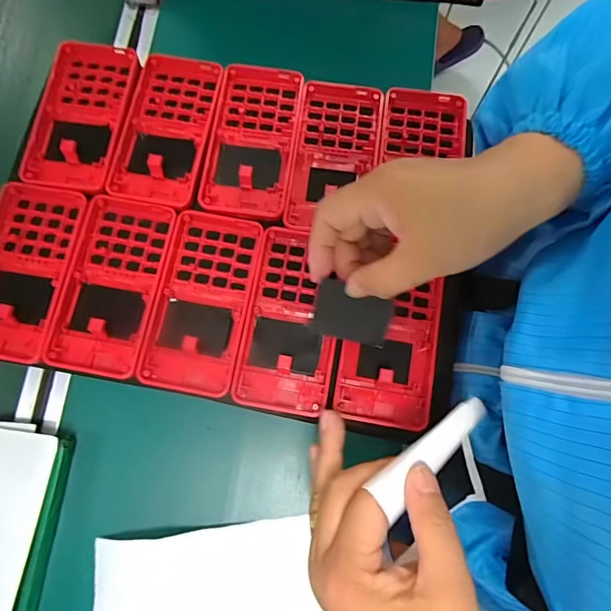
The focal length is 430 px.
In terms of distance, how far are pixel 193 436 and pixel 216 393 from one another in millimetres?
125

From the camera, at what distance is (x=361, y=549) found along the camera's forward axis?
0.646ft

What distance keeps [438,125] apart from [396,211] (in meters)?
0.160

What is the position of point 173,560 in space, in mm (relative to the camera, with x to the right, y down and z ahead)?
(-117, 226, 379)

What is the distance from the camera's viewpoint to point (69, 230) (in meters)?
0.312

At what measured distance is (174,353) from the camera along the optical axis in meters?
0.290

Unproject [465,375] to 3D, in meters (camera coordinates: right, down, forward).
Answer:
(0.107, 0.047, 0.287)

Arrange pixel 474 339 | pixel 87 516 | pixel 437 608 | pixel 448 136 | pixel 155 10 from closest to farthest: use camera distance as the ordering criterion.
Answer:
pixel 437 608 < pixel 474 339 < pixel 448 136 < pixel 87 516 < pixel 155 10

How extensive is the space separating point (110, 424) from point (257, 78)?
316 millimetres

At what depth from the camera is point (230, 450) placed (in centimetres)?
37.7

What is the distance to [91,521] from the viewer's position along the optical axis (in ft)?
1.185

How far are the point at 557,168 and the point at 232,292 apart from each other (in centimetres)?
20.4

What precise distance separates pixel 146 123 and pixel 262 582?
1.281 feet

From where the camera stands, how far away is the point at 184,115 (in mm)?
334

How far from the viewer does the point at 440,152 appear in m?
0.323

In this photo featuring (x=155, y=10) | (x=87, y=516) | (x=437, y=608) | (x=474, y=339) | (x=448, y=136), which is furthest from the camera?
(x=155, y=10)

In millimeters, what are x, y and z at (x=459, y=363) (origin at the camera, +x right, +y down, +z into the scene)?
(105, 40, 292)

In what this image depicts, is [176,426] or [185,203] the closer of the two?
[185,203]

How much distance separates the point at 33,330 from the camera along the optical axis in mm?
294

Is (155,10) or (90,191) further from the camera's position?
(155,10)

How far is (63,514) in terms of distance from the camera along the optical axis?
36.2 centimetres

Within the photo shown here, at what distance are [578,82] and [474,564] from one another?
0.900 feet

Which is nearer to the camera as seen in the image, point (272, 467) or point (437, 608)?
point (437, 608)
